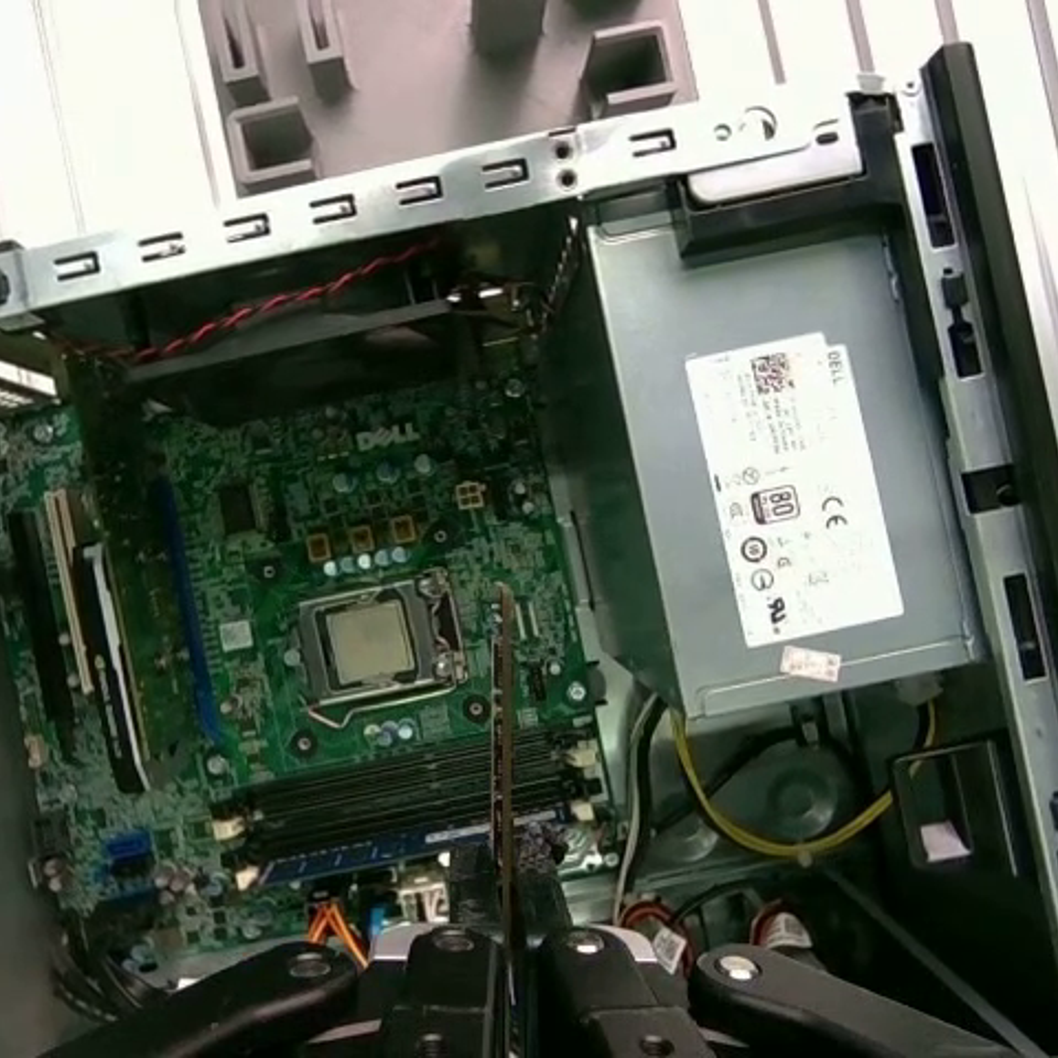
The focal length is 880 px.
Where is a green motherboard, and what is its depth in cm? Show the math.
Position in the image: (252, 607)
Opposite edges: (16, 677), (569, 588)
Span in the image = sqrt((569 - 16)**2 + (677 - 588)**2) = 560 px
Actual span ~ 24.1 cm
Distance = focal length * actual span / span in the image = 880 * 24.1 / 560 = 37.9 cm
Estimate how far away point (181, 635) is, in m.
0.354
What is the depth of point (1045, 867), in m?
0.219
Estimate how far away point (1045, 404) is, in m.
0.211
